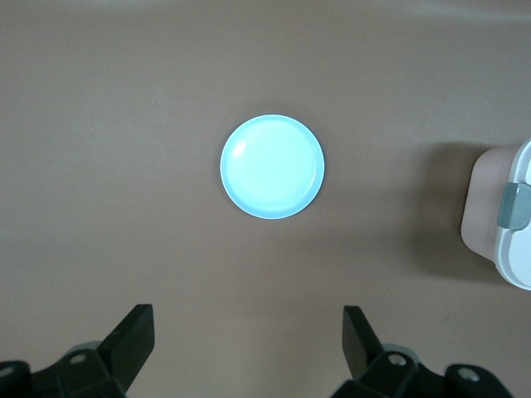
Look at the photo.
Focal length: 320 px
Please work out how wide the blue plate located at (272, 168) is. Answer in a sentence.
I'd estimate 18.8 centimetres.

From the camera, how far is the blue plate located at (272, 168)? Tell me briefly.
58.9 centimetres or so.

